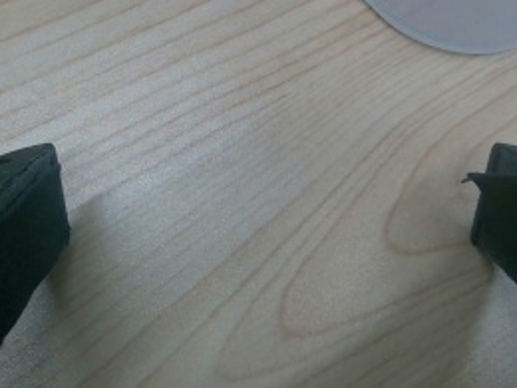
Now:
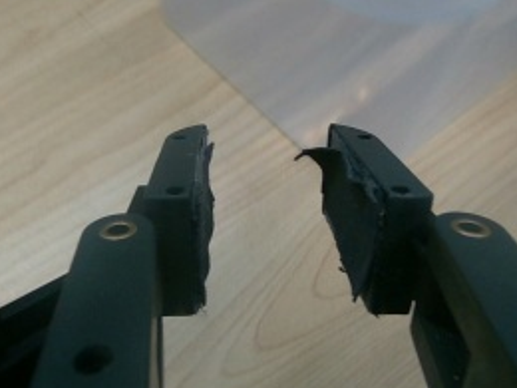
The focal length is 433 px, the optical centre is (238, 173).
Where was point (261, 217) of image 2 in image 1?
[299, 109]
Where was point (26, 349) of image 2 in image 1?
on the gripper
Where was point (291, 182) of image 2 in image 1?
[351, 56]
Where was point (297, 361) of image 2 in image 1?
[352, 361]
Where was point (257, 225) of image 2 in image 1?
[291, 122]
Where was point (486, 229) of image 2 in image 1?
on the gripper
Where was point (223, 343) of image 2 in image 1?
[221, 319]
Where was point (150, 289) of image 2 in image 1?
on the gripper
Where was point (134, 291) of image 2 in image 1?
on the gripper
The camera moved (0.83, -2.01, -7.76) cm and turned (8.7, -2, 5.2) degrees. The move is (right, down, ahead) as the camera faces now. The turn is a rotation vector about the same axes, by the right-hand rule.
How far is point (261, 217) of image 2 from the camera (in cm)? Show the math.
Same point in image 1: (299, 109)
Lens distortion: small
With the camera's turn undone = (299, 109) rotated by (-8.7, 2, -5.2) degrees = (311, 169)
Disparity in x = 311 - 261 = 50 px
Pixels from centre = 311 - 238 = 73 px
Depth = (focal length * move right - pixels from centre * move ahead) / disparity = (433 * 0.83 - 73 * (-7.76)) / 50 = (359.39 - (-566.48)) / 50 = 925.87 / 50 = 18.5 cm
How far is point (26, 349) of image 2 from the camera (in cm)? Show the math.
Same point in image 1: it moves with the camera, so can't triangulate
Depth by eye ≈ 6.5 cm
